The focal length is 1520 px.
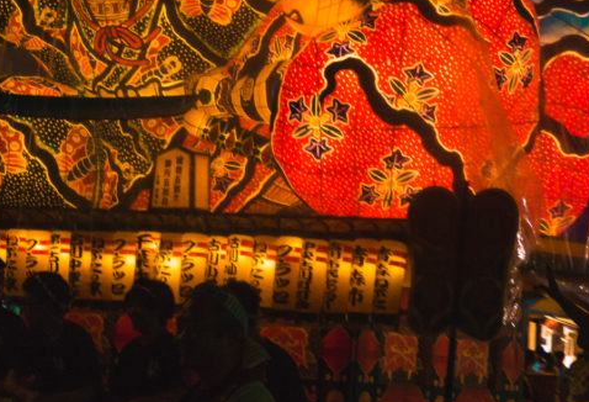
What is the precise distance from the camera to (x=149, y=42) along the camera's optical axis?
1007 cm

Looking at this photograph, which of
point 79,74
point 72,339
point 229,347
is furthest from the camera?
point 79,74

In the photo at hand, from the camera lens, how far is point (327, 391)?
9626 millimetres

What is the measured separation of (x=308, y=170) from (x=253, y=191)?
2.65 ft

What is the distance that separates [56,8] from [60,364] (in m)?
2.63

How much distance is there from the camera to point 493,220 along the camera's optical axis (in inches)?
341

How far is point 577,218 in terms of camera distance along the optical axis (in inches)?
421

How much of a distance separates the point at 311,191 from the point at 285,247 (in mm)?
414

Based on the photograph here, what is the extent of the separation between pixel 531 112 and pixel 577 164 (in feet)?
2.35

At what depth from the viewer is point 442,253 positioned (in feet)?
29.1

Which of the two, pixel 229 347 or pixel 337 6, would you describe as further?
pixel 337 6

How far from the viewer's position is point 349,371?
31.3ft

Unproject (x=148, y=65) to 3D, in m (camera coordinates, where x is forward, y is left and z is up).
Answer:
(10.06, 0.97, 0.90)

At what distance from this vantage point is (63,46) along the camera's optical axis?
32.7 feet

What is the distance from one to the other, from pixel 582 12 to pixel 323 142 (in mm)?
2632

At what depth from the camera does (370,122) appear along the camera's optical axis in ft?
32.6

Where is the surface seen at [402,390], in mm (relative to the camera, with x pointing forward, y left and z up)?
(9387, -656, -1153)

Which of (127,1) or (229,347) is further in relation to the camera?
(127,1)

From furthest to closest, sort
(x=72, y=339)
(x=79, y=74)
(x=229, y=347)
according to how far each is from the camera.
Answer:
(x=79, y=74) → (x=72, y=339) → (x=229, y=347)

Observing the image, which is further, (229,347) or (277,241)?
(277,241)

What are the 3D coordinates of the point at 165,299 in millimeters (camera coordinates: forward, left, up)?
(8245, 699, -531)

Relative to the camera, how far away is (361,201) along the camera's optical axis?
10253 millimetres

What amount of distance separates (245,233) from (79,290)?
4.28ft
